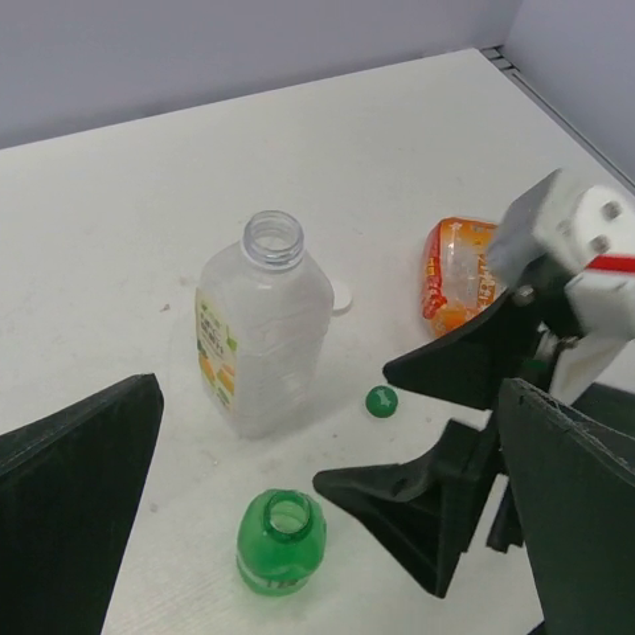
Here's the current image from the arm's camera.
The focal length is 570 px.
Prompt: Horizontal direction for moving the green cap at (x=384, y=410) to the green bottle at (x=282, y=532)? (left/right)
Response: left

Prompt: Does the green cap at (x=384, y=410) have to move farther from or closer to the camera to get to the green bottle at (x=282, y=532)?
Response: closer

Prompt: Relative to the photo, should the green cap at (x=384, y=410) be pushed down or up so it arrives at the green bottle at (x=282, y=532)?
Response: down

